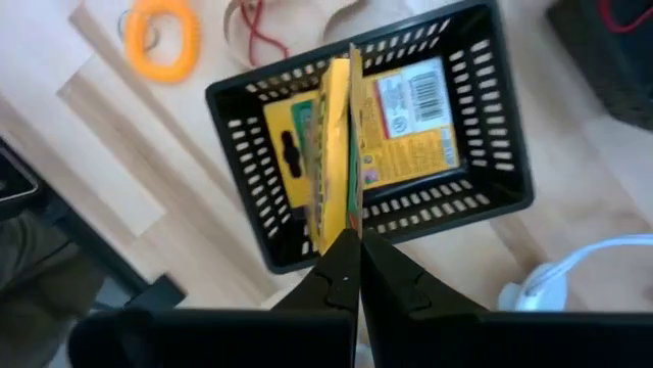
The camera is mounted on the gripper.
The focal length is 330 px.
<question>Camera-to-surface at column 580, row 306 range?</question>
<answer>24.9 cm.</answer>
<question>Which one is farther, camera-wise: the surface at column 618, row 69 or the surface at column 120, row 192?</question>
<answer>The surface at column 120, row 192.</answer>
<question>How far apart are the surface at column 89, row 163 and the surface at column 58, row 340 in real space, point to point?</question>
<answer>71.5 cm.</answer>
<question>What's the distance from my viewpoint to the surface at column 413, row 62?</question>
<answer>20.6 cm.</answer>
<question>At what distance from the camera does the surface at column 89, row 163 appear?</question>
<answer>23.9 cm.</answer>
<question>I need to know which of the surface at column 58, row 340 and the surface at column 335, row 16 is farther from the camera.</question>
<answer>The surface at column 58, row 340.</answer>
